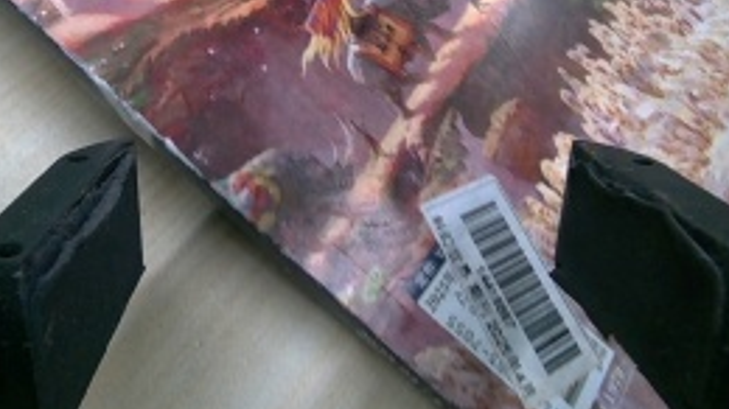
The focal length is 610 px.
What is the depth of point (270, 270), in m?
0.113
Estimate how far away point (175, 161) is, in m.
0.108
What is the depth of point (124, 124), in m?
0.111
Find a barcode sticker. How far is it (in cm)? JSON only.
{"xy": [511, 298], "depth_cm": 11.7}
